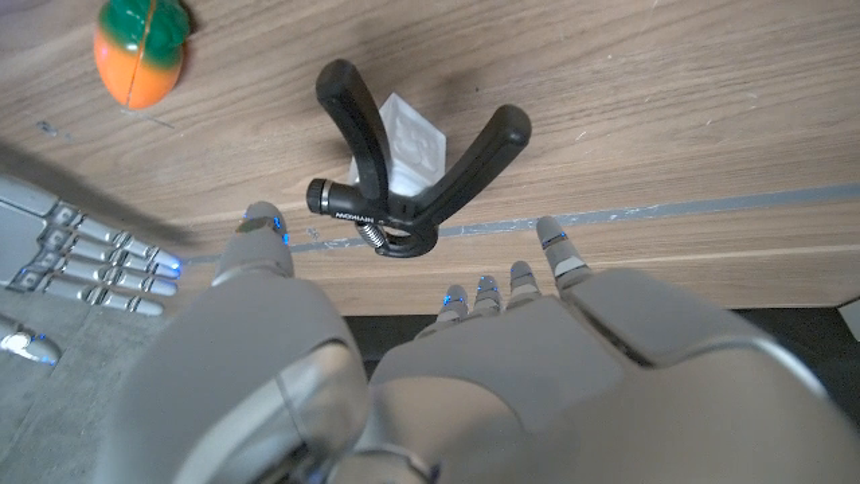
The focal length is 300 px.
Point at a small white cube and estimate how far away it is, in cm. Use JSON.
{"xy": [410, 135], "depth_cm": 20.1}
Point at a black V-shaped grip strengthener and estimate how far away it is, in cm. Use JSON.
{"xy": [425, 219], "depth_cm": 19.7}
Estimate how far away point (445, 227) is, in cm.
33.3
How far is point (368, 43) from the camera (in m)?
0.181
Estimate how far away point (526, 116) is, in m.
0.141
